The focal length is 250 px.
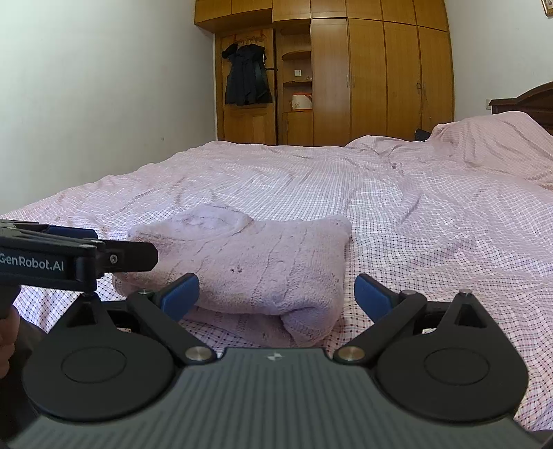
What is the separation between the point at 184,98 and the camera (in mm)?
2896

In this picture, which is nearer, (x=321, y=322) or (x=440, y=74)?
(x=321, y=322)

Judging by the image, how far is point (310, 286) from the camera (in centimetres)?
18.4

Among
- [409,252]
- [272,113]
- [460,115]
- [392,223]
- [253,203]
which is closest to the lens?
[409,252]

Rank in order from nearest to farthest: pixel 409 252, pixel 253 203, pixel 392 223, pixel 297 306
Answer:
pixel 297 306, pixel 409 252, pixel 392 223, pixel 253 203

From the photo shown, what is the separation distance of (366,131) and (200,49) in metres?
2.541

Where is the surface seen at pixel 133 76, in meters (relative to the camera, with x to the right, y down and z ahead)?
(-1.411, -1.390, 2.012)

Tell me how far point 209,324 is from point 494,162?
1.183 metres

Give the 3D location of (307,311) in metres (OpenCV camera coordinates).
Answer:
(0.022, 0.067, 0.173)

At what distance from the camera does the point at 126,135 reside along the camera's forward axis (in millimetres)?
2104

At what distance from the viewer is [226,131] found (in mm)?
3764

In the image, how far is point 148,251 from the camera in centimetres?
17.0

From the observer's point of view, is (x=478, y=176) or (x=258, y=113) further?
(x=258, y=113)

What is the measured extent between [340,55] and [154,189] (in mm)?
2703

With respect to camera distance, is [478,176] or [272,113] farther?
[272,113]

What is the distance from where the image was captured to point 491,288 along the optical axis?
239mm

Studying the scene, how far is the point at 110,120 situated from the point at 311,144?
2221mm

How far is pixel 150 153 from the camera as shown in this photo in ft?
8.147

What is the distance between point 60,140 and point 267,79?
2721mm

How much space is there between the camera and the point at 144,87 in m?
2.207

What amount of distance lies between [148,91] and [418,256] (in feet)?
9.295

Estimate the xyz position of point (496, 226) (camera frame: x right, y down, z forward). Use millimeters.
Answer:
(469, 22, 400)

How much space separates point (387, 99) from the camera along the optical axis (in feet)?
8.214
